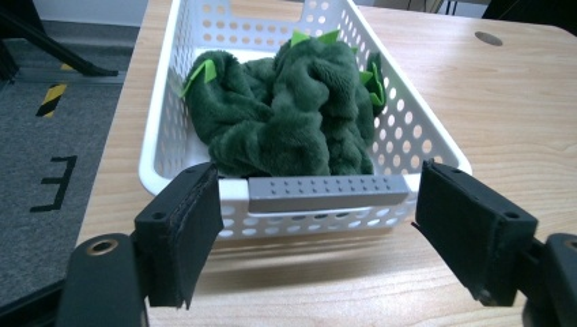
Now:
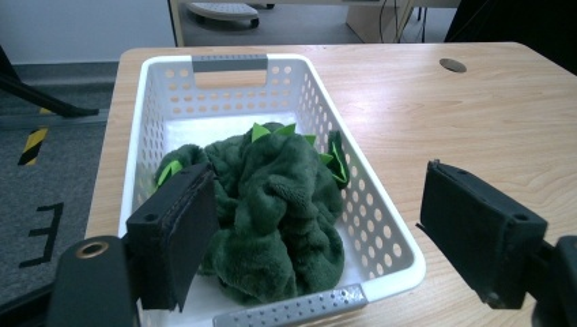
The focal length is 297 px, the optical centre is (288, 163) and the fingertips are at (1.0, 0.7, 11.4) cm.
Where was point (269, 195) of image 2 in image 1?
[312, 78]
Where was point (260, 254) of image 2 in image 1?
[301, 128]
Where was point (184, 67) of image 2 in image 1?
out of view
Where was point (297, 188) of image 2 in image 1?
[343, 73]
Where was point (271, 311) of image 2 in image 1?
[309, 183]
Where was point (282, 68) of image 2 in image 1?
[319, 4]
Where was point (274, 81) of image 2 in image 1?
[309, 17]
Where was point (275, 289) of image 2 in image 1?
[311, 172]
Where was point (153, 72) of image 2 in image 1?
out of view
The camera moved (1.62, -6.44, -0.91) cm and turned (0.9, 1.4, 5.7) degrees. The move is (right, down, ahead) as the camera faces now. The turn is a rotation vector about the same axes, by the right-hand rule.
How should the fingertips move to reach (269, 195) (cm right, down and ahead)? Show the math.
In image 1: (312, 78)
Lens distortion: small
With the camera's turn undone = (312, 78) rotated by (-0.9, -1.4, -5.7) degrees = (296, 82)
Parallax in y = 82 - 195 = -113 px
Pixels from centre = 82 - 163 = -81 px
Depth = (focal length × move down - pixels from centre × move ahead) / parallax = (297 × (-6.44) - (-81) × (-0.91)) / (-113) = (-1912.68 - 73.71) / (-113) = -1986.39 / (-113) = 17.6 cm
Right of the camera = (x - centre x) × depth / focal length = (269 - 288) × 17.6 / 297 = -1.1 cm
Down from the camera = (y - centre y) × depth / focal length = (195 - 163) × 17.6 / 297 = 1.9 cm
Offset = (right, down, depth) - fingertips = (-1.1, 1.9, 17.6) - (1.0, 0.7, 11.4) = (-2.1, 1.2, 6.2) cm
Is that point where the fingertips would close? no
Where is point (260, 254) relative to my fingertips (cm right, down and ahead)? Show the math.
In image 1: (301, 128)
Lens distortion: small
With the camera's turn undone = (301, 128) rotated by (-0.9, -1.4, -5.7) degrees = (290, 132)
Parallax in y = 132 - 254 = -122 px
Pixels from centre = 132 - 163 = -31 px
Depth = (focal length × move down - pixels from centre × move ahead) / parallax = (297 × (-6.44) - (-31) × (-0.91)) / (-122) = (-1912.68 - 28.21) / (-122) = -1940.89 / (-122) = 15.9 cm
Right of the camera = (x - centre x) × depth / focal length = (260 - 288) × 15.9 / 297 = -1.5 cm
Down from the camera = (y - centre y) × depth / focal length = (254 - 163) × 15.9 / 297 = 4.9 cm
Offset = (right, down, depth) - fingertips = (-1.5, 4.9, 15.9) - (1.0, 0.7, 11.4) = (-2.5, 4.2, 4.5) cm
Is that point where the fingertips would close? no
